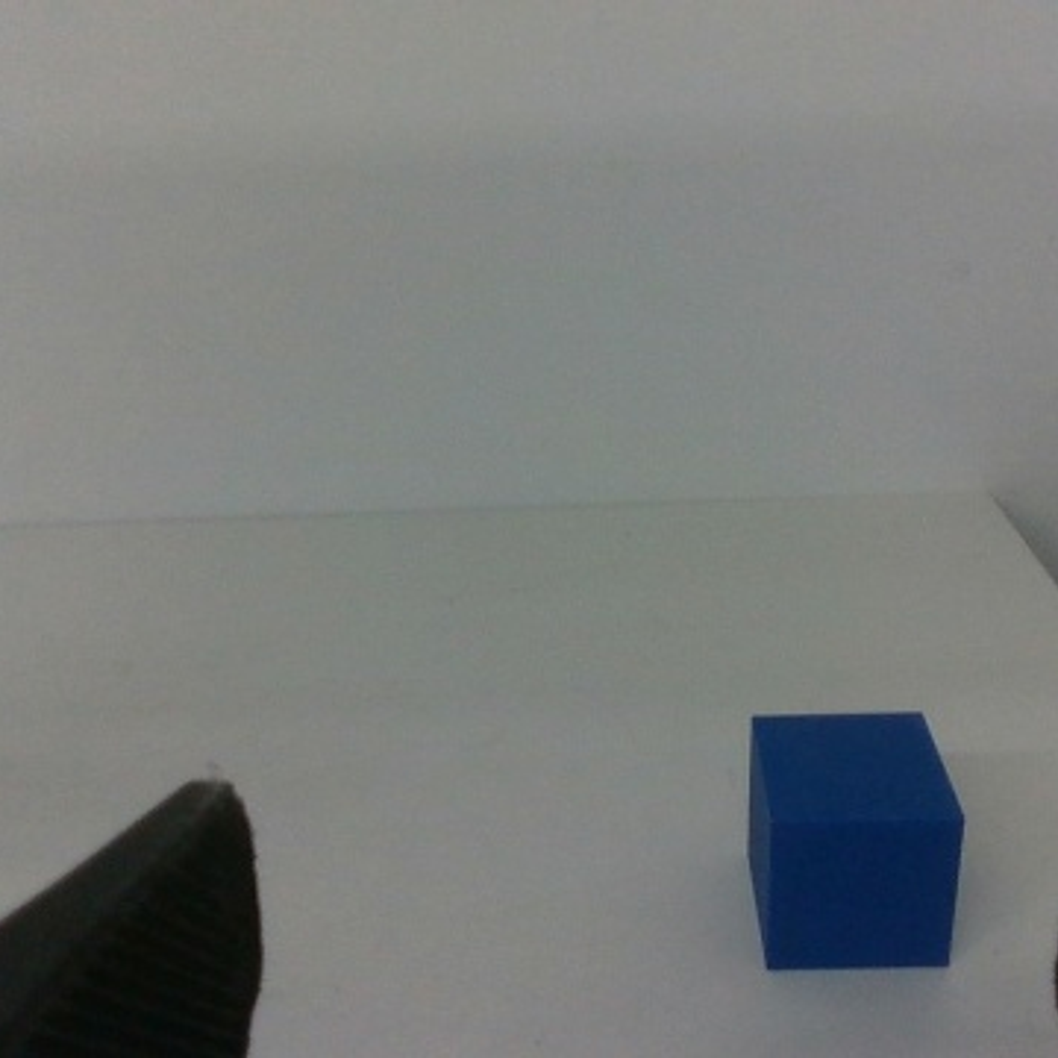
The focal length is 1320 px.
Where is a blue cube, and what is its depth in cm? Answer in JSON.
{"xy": [853, 839], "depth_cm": 33.9}
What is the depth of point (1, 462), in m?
0.645
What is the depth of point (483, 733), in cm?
47.9
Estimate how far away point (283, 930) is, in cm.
38.4
